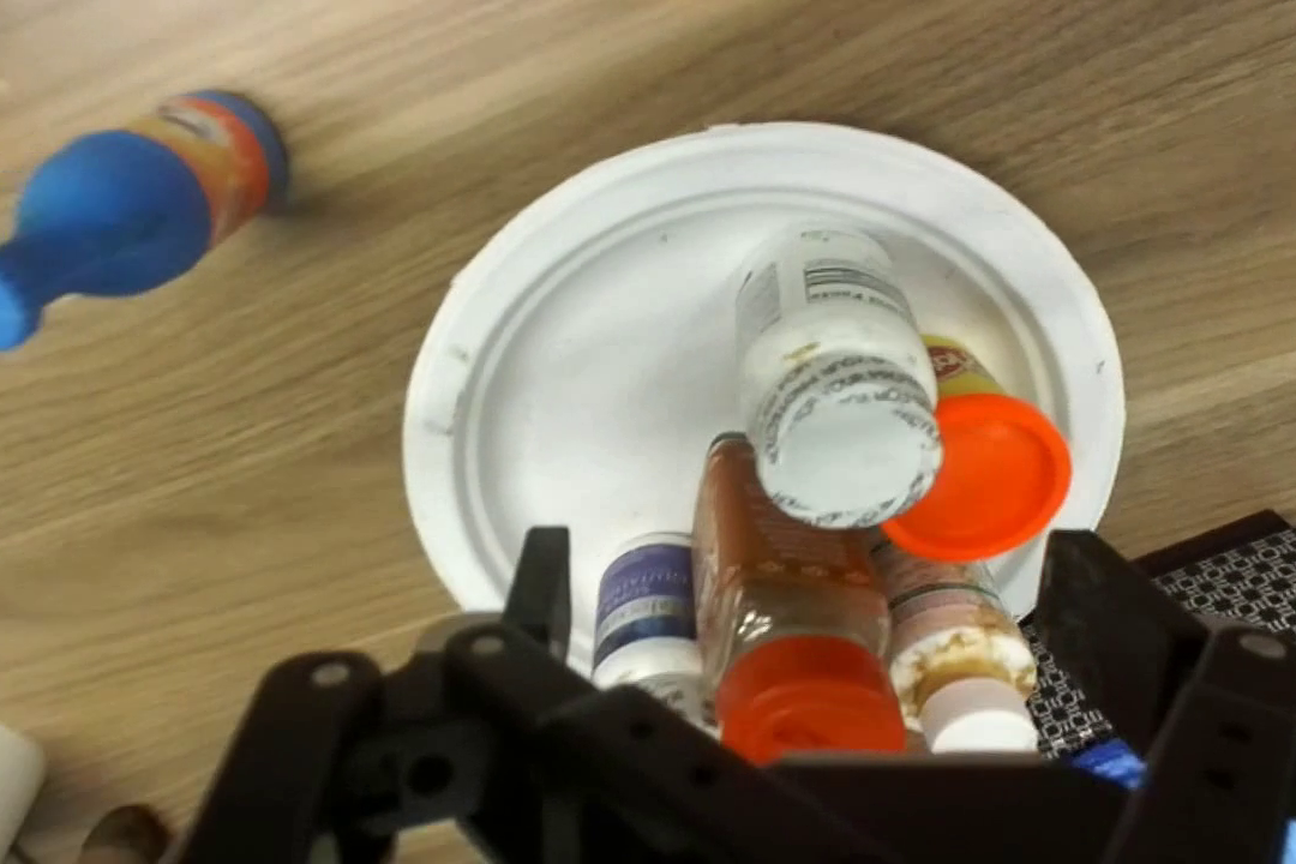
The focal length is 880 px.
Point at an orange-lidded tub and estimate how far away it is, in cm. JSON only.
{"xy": [982, 474], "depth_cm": 23.0}
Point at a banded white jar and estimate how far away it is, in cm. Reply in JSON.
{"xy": [838, 371], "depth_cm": 18.6}
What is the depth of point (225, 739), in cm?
36.8
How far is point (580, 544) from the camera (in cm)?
30.7
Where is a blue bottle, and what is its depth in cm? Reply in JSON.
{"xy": [124, 216], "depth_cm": 17.3}
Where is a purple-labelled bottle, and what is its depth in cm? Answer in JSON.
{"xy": [647, 600], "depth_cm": 27.2}
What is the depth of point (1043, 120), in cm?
23.4
